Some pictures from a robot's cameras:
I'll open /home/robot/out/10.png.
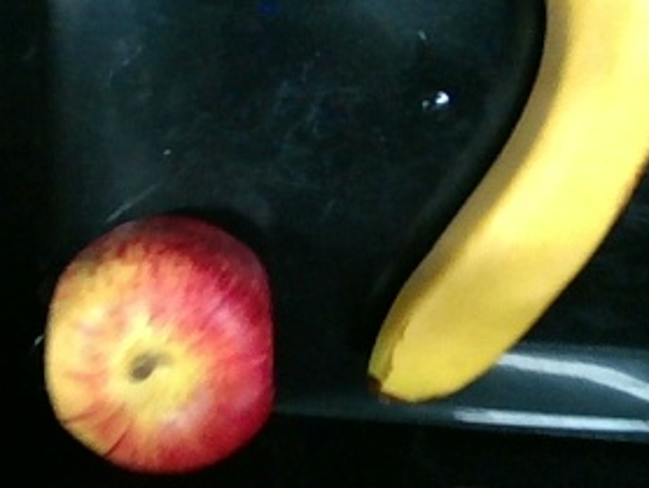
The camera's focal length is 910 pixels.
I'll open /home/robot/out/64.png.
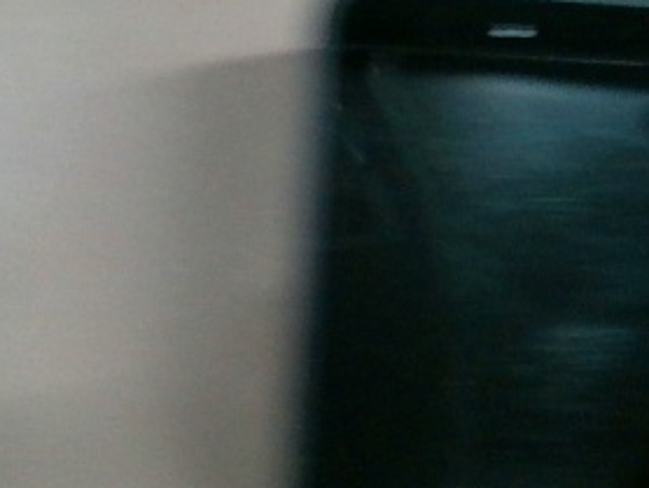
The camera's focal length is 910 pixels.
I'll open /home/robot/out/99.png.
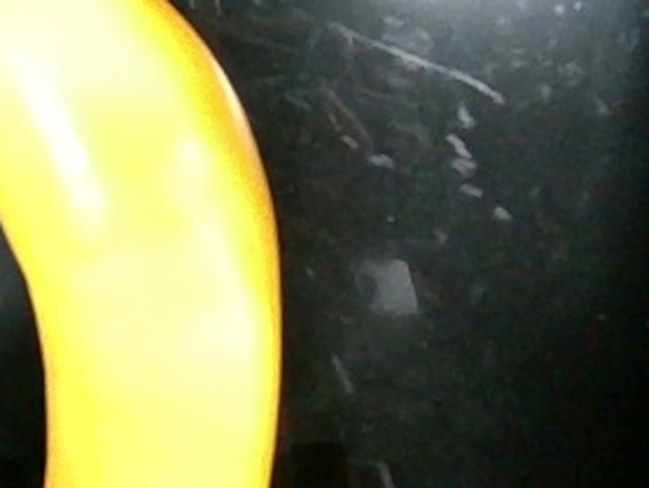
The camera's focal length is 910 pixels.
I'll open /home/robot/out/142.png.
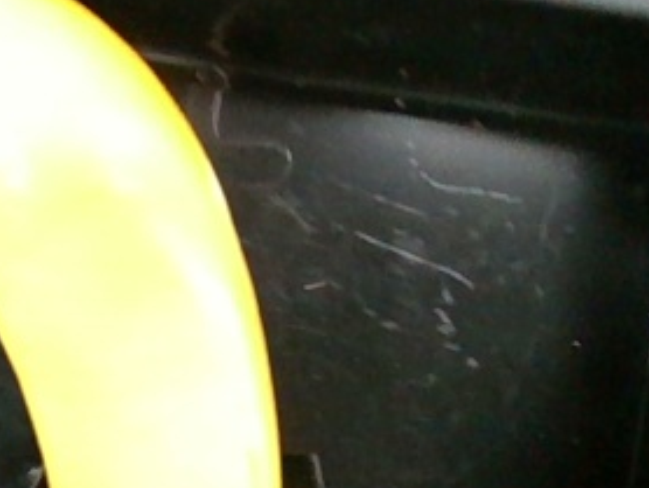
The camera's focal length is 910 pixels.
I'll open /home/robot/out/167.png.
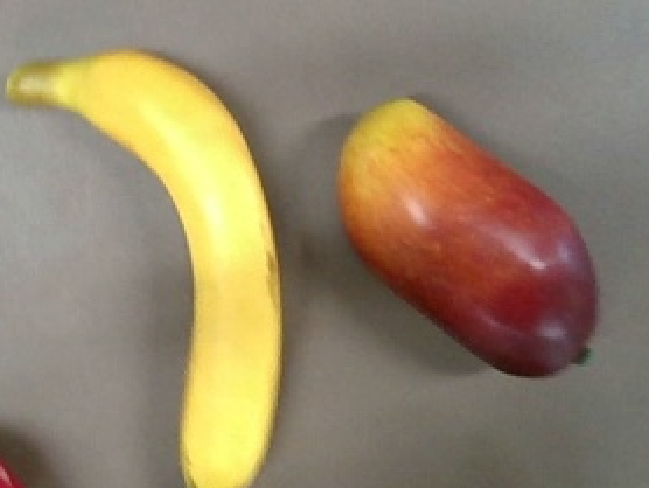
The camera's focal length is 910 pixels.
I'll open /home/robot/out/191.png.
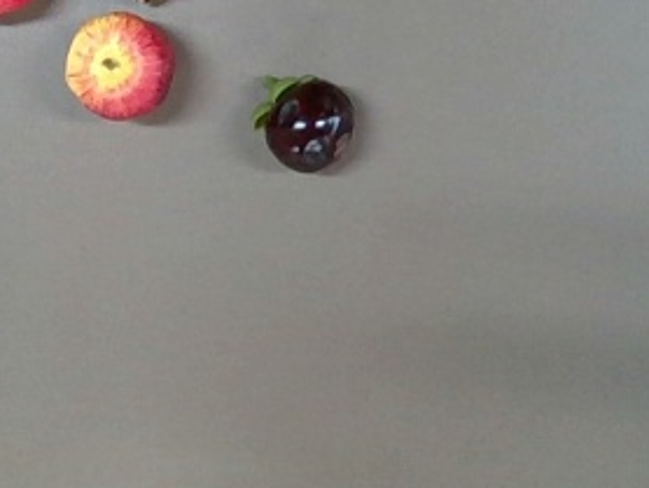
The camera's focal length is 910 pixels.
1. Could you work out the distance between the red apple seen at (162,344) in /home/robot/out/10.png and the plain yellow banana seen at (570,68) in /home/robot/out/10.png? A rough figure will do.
14 cm
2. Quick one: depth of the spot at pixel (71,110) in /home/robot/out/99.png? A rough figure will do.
11 cm
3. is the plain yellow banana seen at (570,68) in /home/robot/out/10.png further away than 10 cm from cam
yes
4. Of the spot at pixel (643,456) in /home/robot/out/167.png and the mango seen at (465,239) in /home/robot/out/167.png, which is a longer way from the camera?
the spot at pixel (643,456) in /home/robot/out/167.png
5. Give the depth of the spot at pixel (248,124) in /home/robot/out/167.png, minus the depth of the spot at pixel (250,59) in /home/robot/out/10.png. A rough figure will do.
8 cm
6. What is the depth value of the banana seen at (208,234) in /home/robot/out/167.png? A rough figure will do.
33 cm
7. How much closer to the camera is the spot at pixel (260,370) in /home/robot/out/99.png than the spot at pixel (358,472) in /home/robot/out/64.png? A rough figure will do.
26 cm
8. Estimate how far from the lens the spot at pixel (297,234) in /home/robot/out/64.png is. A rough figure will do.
36 cm
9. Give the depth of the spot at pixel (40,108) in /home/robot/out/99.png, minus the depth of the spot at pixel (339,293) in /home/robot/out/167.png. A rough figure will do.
-27 cm
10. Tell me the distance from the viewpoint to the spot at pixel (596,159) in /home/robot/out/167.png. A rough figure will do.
39 cm
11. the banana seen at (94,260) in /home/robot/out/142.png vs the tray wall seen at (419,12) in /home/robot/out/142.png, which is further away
the tray wall
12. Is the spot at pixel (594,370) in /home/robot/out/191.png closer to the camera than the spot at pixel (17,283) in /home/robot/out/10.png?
no
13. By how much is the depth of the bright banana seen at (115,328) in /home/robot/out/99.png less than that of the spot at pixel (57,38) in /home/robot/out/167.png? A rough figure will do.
24 cm
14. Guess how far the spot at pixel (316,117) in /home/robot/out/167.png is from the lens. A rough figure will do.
37 cm
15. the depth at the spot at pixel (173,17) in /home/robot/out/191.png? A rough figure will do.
61 cm
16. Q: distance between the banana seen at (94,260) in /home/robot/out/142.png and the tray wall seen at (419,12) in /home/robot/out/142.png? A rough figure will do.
8 cm
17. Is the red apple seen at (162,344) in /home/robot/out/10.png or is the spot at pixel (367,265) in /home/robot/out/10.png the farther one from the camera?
the spot at pixel (367,265) in /home/robot/out/10.png
